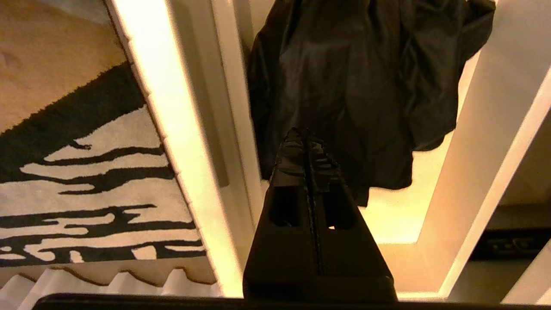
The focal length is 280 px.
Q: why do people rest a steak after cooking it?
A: so it keeps more of its juices
Q: Can you tell me which is farther away, the surface at (x=116, y=36) or the patterned rug at (x=85, y=172)?
A: patterned rug at (x=85, y=172)
Q: Quick check: how far is the patterned rug at (x=85, y=172) from the surface at (x=62, y=228) (centimeters)?
A: 21.5
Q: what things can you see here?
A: dark fabric, a white box or drawer, a patterned rug, a black gripper
Q: Please determine how far apart the surface at (x=168, y=208) and the surface at (x=116, y=36) are. Give it in centimeters.
A: 41.2
Q: Which is further off, the surface at (x=51, y=184) or the surface at (x=122, y=266)?
A: surface at (x=122, y=266)
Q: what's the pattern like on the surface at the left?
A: it has irregular black and pale stripes, a bit like zebra print, next to a tan area.
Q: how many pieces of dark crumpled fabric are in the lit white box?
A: there looks to be just one.
